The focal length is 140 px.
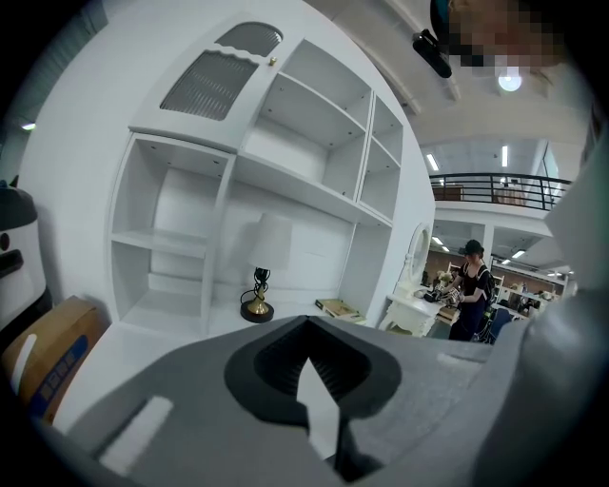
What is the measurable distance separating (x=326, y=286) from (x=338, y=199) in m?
0.538

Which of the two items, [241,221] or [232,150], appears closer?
[232,150]

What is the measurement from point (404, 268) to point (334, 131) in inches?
55.28

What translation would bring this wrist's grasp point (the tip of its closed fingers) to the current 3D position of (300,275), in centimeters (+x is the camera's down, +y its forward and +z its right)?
(9.9, 61.4, -3.7)

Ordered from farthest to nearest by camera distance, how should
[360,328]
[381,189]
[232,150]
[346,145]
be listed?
[381,189] → [346,145] → [232,150] → [360,328]

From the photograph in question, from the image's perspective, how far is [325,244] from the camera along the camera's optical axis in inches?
30.28

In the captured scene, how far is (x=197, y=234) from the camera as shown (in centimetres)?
47.4

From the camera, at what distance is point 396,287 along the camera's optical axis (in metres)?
1.291

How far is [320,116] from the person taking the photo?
0.441 m

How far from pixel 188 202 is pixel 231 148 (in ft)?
1.046

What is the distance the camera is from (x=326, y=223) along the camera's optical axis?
749mm

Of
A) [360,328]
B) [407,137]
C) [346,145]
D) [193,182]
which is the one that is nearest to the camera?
[360,328]

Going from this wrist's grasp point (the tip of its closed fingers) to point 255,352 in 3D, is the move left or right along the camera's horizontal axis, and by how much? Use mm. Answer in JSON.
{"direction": "left", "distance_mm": 30}

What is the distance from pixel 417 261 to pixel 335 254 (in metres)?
1.547

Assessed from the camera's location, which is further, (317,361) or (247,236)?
(247,236)

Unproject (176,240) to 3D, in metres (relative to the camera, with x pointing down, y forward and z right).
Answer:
(-0.016, 0.333, -0.373)

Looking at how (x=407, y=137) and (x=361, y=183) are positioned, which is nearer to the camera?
(x=361, y=183)

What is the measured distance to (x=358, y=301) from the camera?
72.7cm

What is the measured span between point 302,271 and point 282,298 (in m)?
0.166

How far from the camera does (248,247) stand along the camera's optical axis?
0.581 metres

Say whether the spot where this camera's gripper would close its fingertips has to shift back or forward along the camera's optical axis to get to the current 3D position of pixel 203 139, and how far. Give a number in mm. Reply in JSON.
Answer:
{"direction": "forward", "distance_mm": 125}

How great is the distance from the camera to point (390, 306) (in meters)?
1.210

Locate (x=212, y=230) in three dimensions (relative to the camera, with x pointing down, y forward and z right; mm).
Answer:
(-35, 299, -216)

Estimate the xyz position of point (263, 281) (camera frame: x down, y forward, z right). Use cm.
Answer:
(12.8, 50.0, -15.5)

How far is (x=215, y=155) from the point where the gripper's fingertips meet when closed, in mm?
376

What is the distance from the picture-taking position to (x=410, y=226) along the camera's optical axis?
1.235m

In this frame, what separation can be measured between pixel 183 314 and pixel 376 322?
1.525 m
